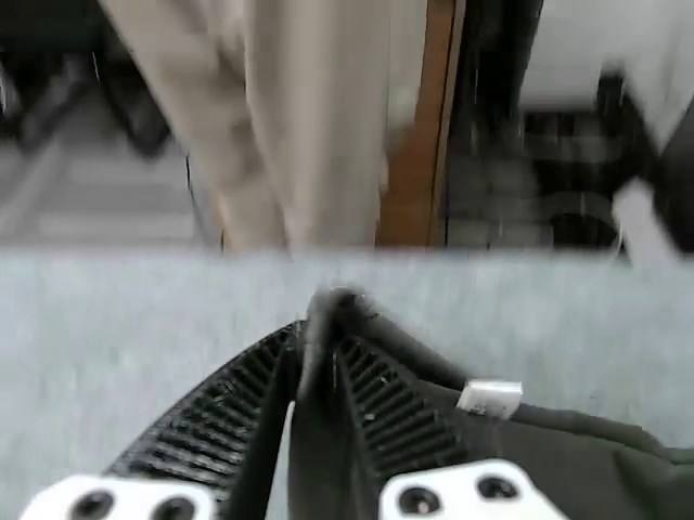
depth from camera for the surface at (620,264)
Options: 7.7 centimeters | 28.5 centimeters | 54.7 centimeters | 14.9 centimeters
28.5 centimeters

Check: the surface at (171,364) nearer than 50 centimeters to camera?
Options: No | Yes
Yes

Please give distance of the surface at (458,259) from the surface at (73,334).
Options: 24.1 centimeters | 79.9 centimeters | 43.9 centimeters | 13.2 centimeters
24.1 centimeters

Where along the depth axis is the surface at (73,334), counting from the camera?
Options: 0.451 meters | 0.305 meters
0.305 meters

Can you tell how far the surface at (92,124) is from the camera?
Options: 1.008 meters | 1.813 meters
1.813 meters

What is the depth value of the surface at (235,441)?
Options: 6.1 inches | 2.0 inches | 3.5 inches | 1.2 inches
3.5 inches

